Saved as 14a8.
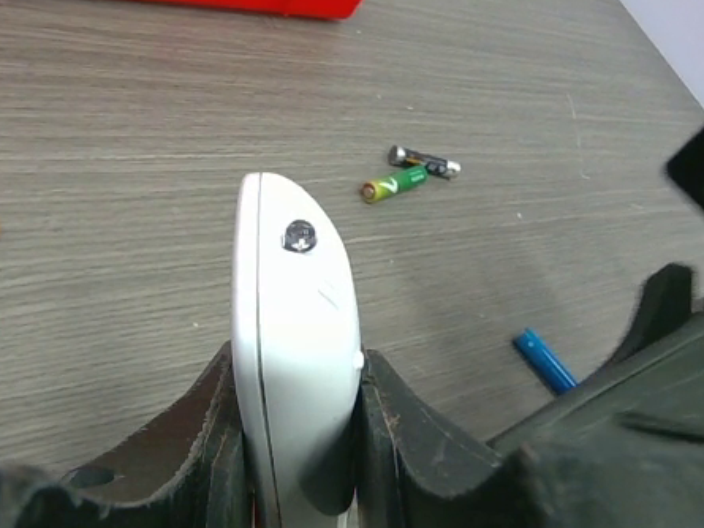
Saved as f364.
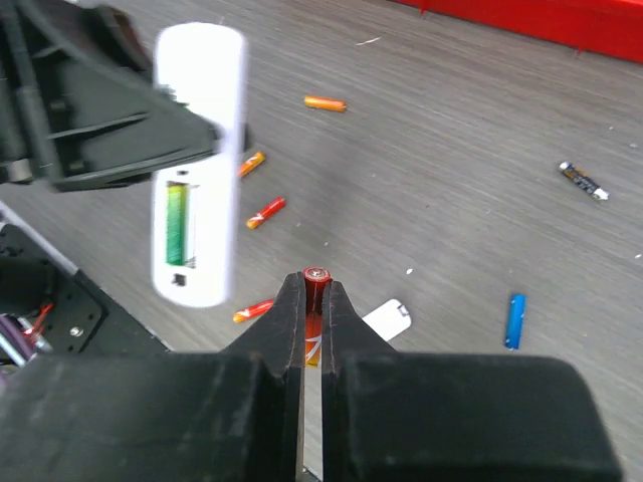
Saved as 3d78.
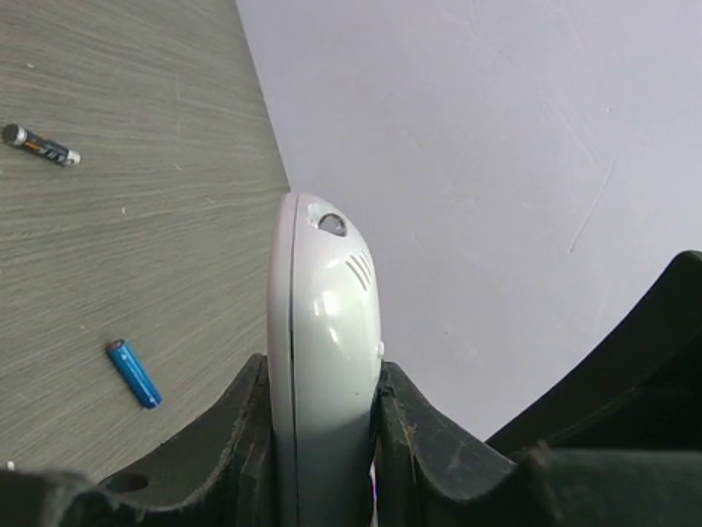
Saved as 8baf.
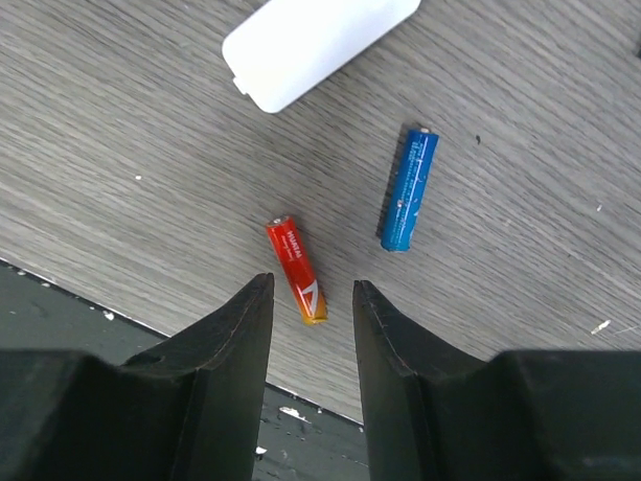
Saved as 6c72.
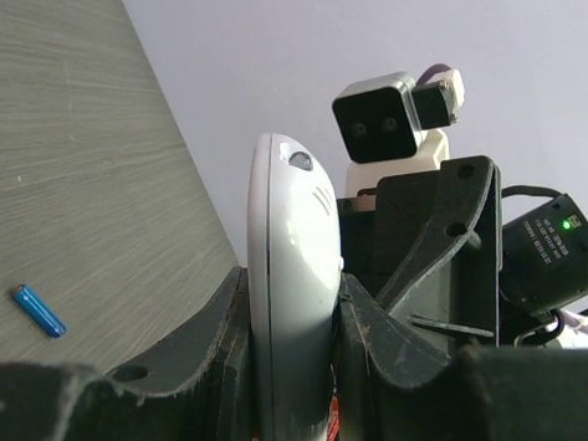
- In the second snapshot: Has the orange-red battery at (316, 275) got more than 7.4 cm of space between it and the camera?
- yes
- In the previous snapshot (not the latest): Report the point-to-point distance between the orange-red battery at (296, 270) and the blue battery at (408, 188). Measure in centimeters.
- 4.9 cm
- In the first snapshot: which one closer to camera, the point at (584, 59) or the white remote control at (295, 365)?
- Should be the white remote control at (295, 365).
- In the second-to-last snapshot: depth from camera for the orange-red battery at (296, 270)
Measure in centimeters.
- I'd say 14.9 cm.
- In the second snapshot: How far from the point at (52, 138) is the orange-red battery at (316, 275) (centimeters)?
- Roughly 14.4 cm.
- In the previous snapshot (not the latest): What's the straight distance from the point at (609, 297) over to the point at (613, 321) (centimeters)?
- Approximately 1.3 cm.
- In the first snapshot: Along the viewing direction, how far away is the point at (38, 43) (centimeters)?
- 26.2 cm.
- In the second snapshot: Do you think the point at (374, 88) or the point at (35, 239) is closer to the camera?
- The point at (374, 88) is the nearer one.
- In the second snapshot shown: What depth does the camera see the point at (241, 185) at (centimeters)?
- 40.4 cm from the camera.
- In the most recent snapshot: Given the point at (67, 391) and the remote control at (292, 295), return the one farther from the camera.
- The more distant is the remote control at (292, 295).
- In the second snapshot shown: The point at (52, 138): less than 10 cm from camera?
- no
